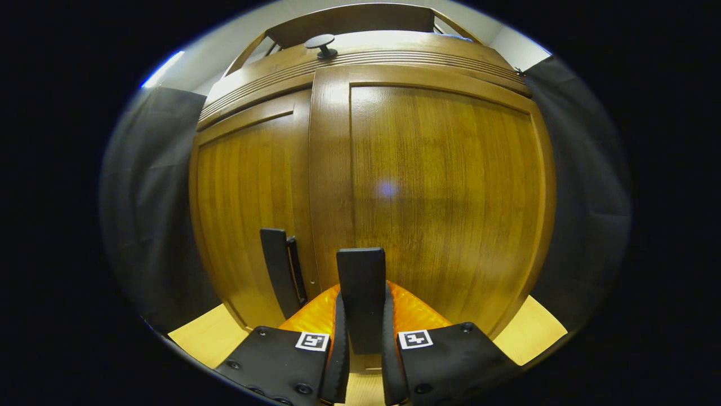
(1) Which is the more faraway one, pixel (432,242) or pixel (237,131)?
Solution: pixel (237,131)
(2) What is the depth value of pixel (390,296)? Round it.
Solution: about 11 centimeters
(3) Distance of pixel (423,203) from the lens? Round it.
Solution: about 15 centimeters
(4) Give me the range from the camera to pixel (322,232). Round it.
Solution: about 15 centimeters
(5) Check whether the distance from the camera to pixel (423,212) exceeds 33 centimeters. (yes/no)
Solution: no
